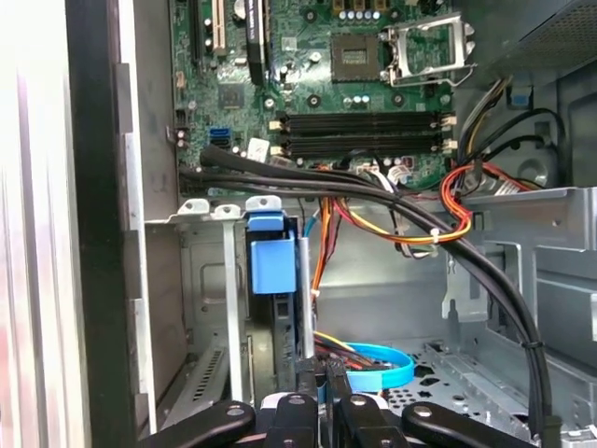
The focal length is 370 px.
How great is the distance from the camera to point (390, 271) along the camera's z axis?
0.35 metres

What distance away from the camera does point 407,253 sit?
29.2cm

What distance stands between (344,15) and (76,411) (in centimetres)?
42.9

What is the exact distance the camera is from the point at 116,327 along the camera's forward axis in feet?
0.53

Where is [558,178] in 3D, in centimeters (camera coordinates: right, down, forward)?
(24.2, -4.6, 34.0)

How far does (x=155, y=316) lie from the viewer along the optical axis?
0.816 feet

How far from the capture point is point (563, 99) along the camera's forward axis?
1.104 feet

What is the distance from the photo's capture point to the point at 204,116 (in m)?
0.32

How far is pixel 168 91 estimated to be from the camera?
30.5cm

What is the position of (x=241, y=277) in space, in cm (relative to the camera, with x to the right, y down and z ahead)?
(-3.0, 2.6, 19.1)

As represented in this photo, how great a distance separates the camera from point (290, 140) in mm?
314

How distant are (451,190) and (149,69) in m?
0.26

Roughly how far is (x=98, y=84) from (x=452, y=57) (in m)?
0.28

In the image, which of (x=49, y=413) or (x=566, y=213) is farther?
(x=49, y=413)

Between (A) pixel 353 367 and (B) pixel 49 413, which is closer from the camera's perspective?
(A) pixel 353 367

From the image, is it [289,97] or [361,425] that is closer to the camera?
[361,425]

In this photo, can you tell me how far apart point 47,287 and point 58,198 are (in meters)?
0.08

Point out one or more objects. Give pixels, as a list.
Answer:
- blue data cable (399, 376)
